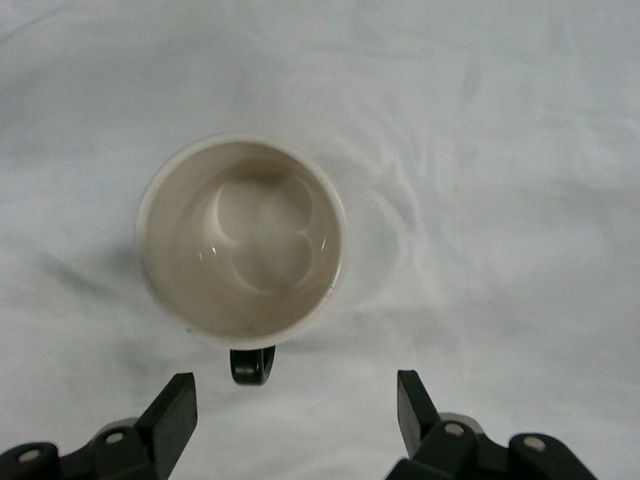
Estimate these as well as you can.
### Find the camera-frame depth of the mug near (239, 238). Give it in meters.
0.244 m

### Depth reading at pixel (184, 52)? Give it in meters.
0.239 m

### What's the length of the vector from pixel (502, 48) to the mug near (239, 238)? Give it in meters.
0.199 m

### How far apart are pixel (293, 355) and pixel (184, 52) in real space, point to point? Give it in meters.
0.204 m

